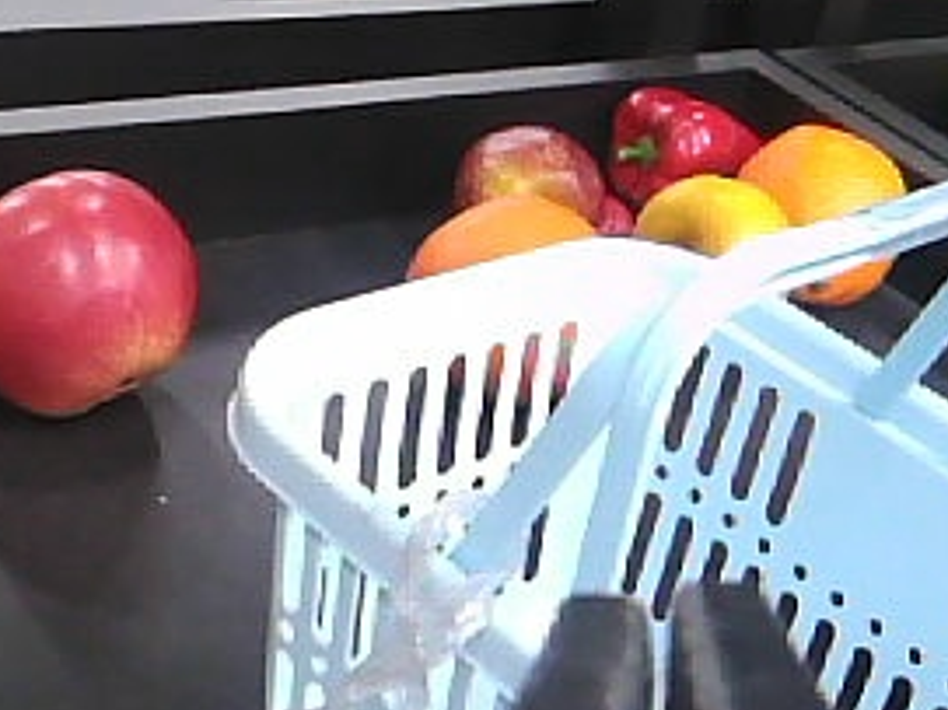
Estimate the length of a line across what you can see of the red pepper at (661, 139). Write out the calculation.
Real span ~ 7.2 cm
Edges: (613, 156), (732, 115)
Span in pixels = sqrt((732 - 613)**2 + (156 - 115)**2) = 126 px
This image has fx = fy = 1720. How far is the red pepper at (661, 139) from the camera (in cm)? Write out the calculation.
Depth = focal length * real span / span in pixels = 1720 * 7.2 / 126 = 98.3 cm
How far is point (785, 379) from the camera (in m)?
0.57
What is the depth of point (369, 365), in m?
0.53
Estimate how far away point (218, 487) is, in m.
0.68
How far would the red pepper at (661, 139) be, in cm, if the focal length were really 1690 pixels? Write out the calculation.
Depth = focal length * real span / span in pixels = 1690 * 7.2 / 126 = 96.6 cm
